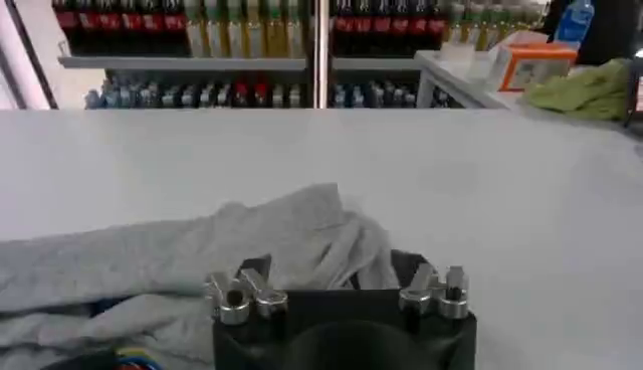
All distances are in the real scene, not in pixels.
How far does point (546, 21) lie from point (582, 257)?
111.4 cm

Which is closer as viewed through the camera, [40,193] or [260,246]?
[260,246]

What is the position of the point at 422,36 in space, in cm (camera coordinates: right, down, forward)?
(37.5, -59.6, 127.8)

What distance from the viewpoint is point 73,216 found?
1.097ft

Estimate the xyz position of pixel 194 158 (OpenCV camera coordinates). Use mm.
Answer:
(-175, -44, 443)

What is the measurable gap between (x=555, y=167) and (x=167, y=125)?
57.9 centimetres

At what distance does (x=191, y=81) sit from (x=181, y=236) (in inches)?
53.90

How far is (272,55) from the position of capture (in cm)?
126.2

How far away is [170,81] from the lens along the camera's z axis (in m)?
1.459

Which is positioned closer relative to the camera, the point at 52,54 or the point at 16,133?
the point at 16,133

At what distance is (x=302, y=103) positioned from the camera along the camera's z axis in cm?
137.6

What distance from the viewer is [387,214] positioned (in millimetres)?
355

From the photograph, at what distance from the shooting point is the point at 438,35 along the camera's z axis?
4.213 ft

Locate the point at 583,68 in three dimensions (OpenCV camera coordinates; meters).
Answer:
(0.776, -0.368, 0.990)

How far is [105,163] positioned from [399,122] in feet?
1.453

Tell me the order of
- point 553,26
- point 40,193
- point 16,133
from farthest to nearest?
1. point 553,26
2. point 16,133
3. point 40,193

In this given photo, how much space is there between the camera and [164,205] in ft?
1.160

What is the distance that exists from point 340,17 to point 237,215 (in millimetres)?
1110

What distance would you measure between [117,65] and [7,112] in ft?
2.501

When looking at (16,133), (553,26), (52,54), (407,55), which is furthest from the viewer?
(52,54)

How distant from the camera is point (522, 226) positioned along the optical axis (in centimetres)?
34.3

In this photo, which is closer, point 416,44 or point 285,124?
point 285,124

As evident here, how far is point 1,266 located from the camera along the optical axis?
27.4 cm
